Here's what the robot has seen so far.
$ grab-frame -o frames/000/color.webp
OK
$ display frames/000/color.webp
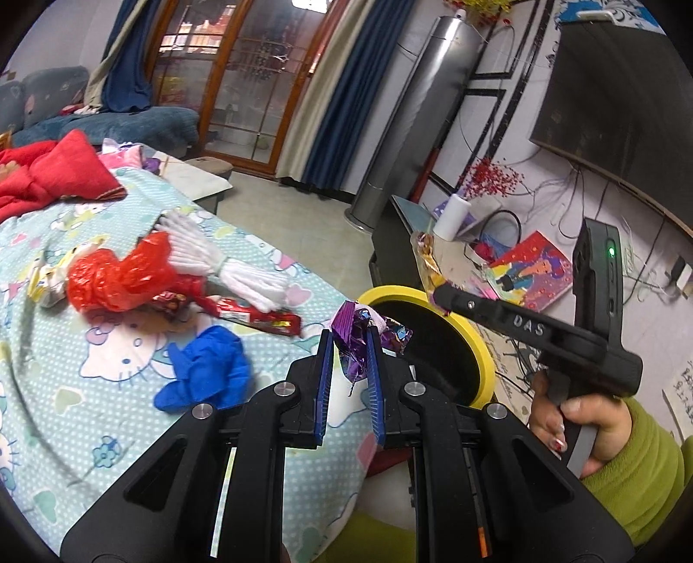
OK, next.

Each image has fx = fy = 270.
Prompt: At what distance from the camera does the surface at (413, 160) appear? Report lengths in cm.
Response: 169.7 cm.

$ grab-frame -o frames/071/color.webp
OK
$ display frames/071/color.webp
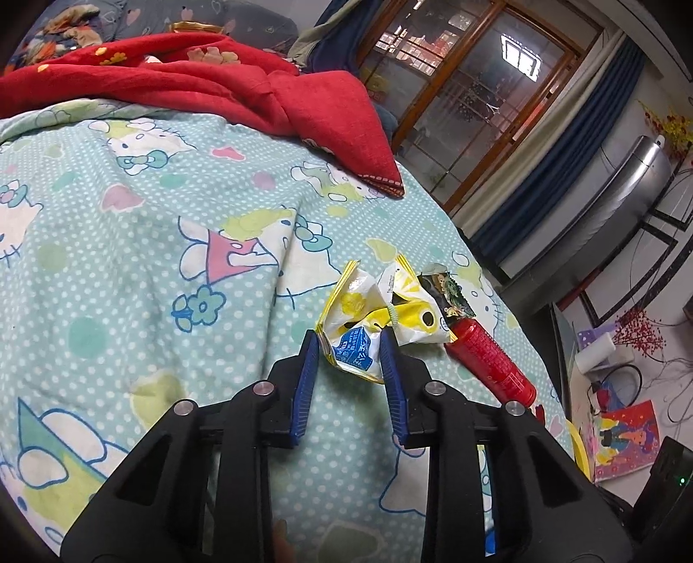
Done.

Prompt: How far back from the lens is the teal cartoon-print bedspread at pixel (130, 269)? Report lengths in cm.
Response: 9.2 cm.

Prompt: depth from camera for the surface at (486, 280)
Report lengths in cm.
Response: 29.6 cm.

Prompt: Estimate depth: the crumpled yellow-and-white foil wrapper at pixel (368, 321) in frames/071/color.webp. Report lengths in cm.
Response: 12.5 cm.

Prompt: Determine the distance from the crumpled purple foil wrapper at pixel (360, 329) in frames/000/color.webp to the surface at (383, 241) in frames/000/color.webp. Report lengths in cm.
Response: 120.3 cm.

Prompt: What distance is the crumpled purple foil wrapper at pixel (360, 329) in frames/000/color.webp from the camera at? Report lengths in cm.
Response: 12.2 cm.

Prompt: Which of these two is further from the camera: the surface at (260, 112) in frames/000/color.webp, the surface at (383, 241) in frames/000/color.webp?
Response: The surface at (260, 112) in frames/000/color.webp.

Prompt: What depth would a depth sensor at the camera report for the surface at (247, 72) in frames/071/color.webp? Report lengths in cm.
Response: 23.4 cm.

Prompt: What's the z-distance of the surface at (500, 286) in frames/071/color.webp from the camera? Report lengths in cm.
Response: 179.1 cm.

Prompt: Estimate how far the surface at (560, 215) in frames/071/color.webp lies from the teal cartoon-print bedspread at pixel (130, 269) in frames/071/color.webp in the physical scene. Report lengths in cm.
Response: 225.7 cm.

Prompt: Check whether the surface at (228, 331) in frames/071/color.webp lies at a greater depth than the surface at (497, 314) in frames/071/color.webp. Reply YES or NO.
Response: NO.

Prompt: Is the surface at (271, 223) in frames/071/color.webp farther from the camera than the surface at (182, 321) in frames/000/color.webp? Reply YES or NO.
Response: NO.

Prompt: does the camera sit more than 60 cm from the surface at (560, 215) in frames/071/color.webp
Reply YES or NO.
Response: YES.

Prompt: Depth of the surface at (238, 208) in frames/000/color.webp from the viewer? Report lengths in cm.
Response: 154.2 cm.

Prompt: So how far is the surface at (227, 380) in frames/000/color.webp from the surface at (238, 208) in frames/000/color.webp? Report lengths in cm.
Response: 157.8 cm.

